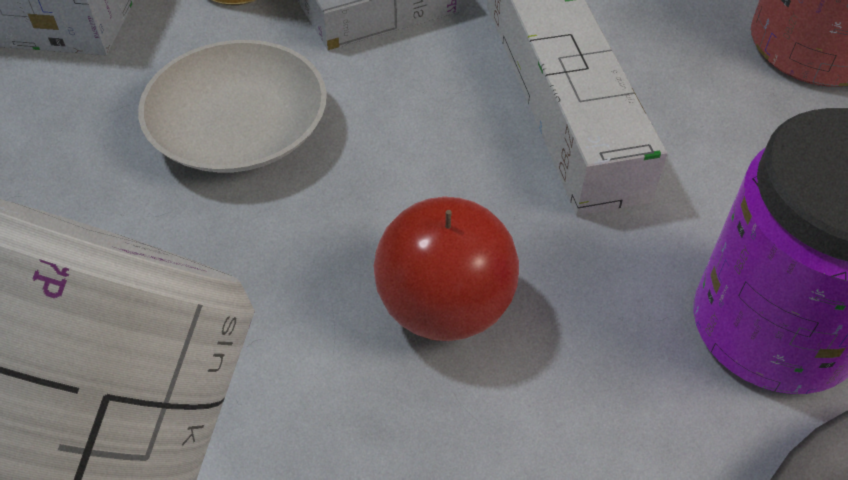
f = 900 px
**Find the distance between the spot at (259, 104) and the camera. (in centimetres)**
53.6 centimeters

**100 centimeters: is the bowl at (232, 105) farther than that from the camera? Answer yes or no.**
No

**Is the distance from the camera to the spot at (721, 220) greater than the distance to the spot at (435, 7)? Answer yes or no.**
No

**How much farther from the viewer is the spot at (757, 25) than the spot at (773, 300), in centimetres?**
18.9 centimeters

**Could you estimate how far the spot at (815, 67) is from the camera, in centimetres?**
53.8 centimeters

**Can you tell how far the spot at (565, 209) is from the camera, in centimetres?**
49.2 centimeters

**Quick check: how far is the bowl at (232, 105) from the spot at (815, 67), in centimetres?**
35.0 centimeters

